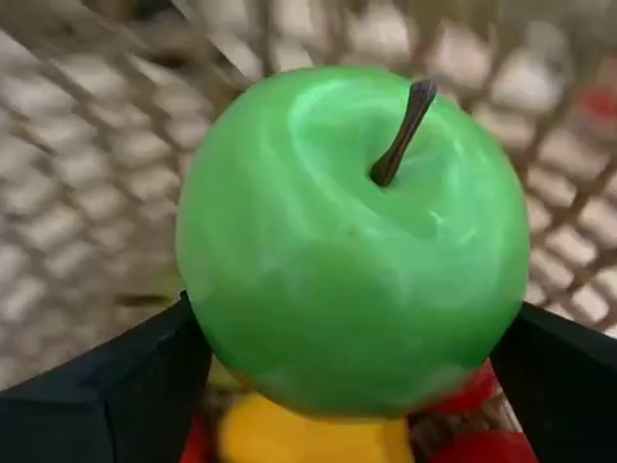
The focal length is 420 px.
Prompt: Am I right that the green apple near (348, 245) is wider than 3 cm? Write 1 for yes and 0 for no.
Response: 1

Prompt: please estimate depth for the green apple near (348, 245)
Response: Depth: 6.9 cm.

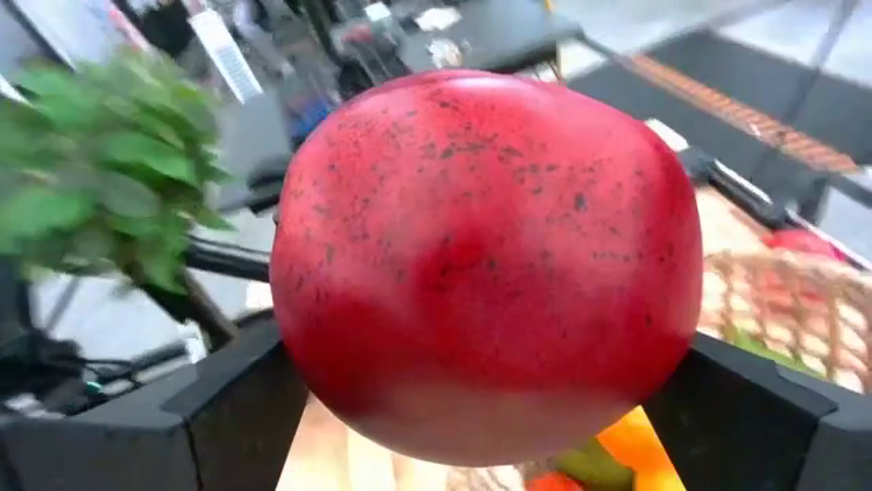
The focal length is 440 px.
Prompt: Am I right that the red apple near (492, 259) is wider than 10 cm? Write 1 for yes and 0 for no.
Response: 0

Prompt: please estimate depth for the red apple near (492, 259)
Response: Depth: 6.4 cm.

